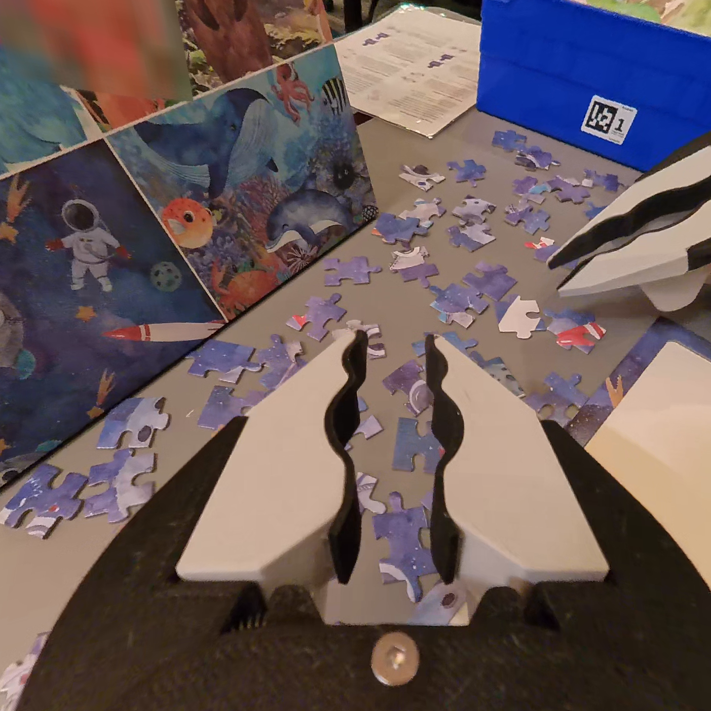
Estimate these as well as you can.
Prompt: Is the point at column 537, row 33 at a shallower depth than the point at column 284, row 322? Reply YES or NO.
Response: NO

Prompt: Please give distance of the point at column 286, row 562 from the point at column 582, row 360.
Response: I get 24.0 cm.

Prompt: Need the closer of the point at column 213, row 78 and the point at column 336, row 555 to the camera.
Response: The point at column 336, row 555, by the look of it.

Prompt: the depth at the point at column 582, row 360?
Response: It's roughly 24.5 cm from the lens.

